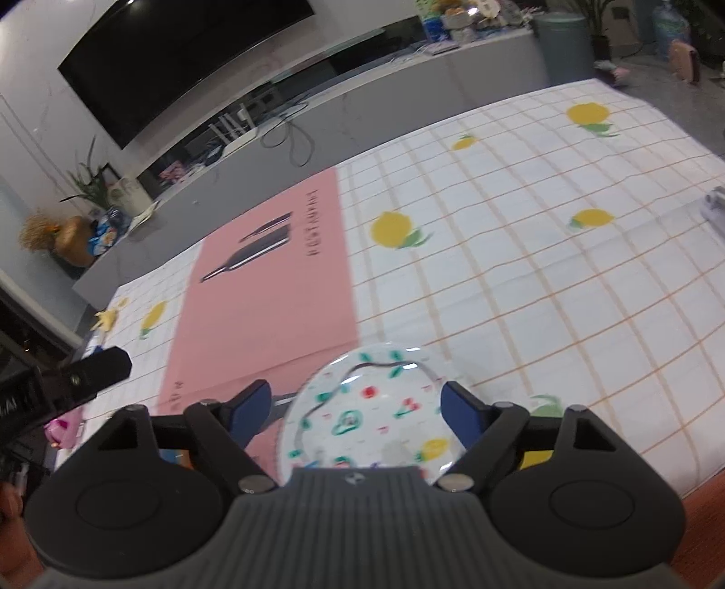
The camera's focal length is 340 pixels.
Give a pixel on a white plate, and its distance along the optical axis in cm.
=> column 376, row 408, 23.4 cm
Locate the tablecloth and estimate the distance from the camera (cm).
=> column 544, row 295, 24.5 cm
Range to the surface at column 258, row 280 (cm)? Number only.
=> 42.8
